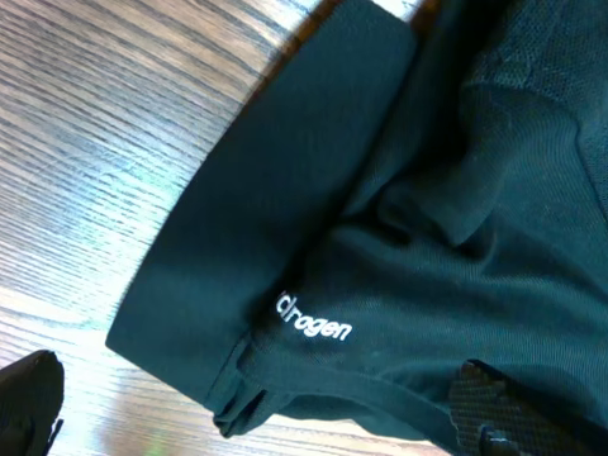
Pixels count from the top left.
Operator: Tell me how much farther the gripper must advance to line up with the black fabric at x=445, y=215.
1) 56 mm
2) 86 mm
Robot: 1) 56 mm
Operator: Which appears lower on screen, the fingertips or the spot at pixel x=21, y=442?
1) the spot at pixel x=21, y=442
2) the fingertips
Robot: 1) the spot at pixel x=21, y=442
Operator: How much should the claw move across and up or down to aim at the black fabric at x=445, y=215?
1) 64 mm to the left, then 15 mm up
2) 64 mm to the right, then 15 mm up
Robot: 2) 64 mm to the right, then 15 mm up
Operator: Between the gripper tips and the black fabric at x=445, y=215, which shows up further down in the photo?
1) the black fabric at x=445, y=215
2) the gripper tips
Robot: 2) the gripper tips
